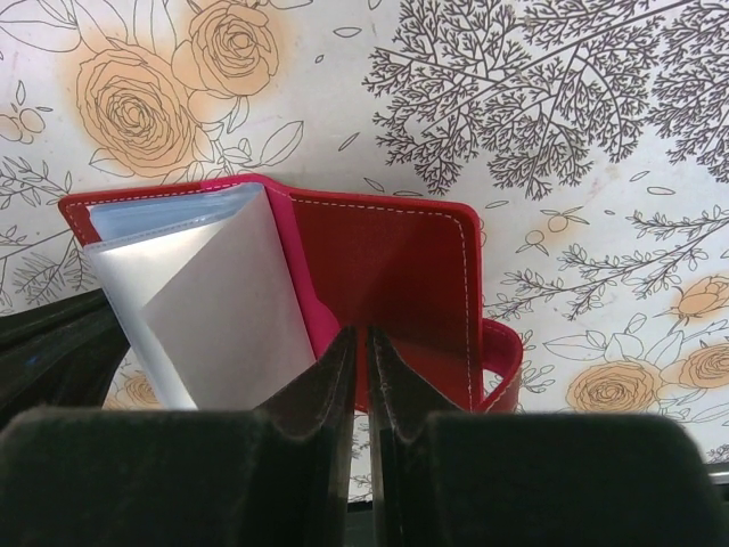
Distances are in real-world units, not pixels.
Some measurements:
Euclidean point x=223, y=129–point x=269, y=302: 2 inches
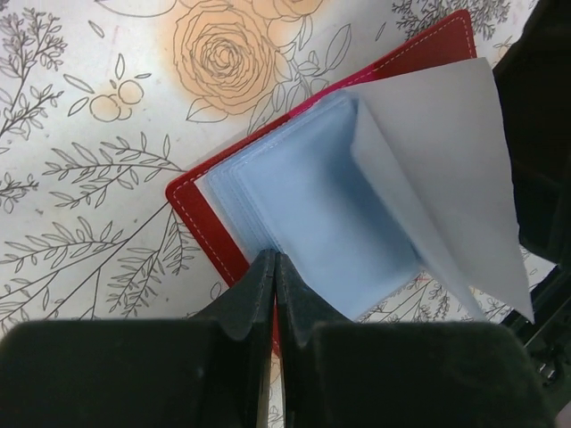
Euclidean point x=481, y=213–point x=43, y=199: 6 inches
